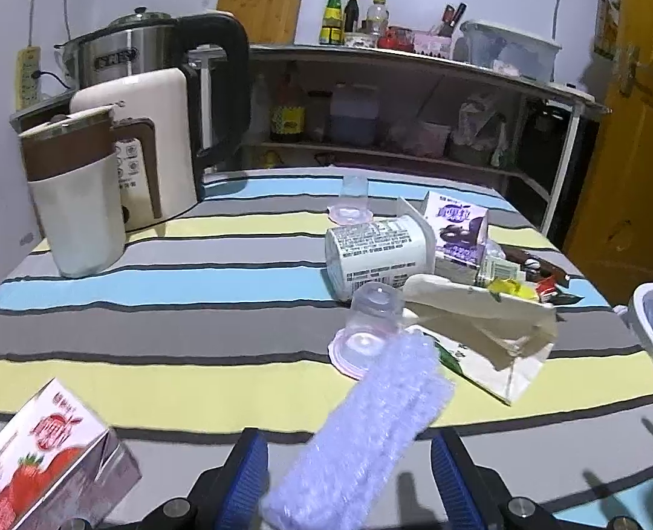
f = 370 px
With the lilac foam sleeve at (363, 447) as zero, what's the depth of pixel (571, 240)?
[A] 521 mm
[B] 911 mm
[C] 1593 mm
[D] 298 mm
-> B
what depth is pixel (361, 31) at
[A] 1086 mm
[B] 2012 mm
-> A
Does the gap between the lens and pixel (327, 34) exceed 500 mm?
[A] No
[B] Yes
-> B
